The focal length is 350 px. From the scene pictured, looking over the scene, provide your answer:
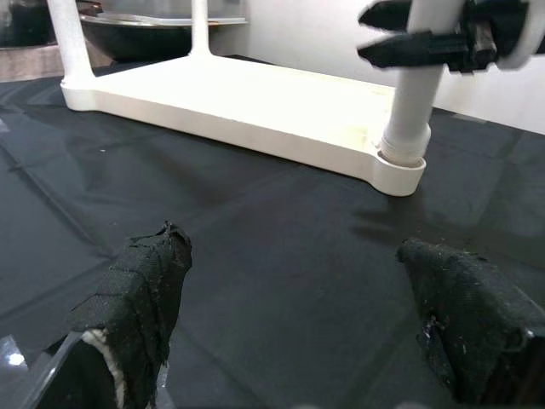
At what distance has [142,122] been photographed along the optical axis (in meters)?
0.486

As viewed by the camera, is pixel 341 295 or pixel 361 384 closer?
pixel 361 384

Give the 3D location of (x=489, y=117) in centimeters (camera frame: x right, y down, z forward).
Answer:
(41.0, -16.6, 66.4)

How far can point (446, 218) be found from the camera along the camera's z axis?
1.106 ft

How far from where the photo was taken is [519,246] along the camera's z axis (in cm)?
30.5

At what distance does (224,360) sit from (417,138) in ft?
0.907

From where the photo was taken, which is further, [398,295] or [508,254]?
[508,254]

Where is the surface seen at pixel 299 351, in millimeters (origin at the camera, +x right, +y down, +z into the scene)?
(13, 87, 200)

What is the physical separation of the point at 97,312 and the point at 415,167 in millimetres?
355

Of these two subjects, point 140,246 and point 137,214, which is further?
point 137,214

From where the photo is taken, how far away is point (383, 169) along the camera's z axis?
1.193 ft

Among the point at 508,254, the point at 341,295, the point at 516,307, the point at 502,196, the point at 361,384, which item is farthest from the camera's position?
the point at 502,196

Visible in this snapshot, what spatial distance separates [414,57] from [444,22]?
30 mm

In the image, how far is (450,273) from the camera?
0.080m

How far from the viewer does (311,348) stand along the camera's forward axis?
0.202 m

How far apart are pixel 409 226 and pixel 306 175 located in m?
0.127

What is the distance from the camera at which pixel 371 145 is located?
39.7 cm

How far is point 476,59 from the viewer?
243mm

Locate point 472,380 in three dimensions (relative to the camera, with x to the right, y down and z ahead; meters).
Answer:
(0.040, 0.037, 0.070)

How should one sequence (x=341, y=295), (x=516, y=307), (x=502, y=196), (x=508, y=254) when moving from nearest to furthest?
(x=516, y=307)
(x=341, y=295)
(x=508, y=254)
(x=502, y=196)

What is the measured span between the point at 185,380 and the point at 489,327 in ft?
0.530

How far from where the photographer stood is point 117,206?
0.309 m

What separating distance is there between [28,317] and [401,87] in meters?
0.342
